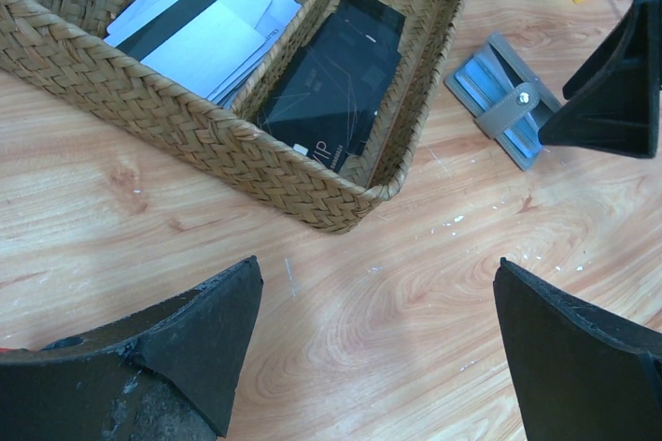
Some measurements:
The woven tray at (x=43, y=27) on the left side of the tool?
Yes
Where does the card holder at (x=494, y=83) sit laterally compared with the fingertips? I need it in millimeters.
Right 96 millimeters
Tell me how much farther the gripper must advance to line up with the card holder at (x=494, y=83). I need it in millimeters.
224 millimeters
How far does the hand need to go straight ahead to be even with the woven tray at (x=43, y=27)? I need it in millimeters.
79 millimeters
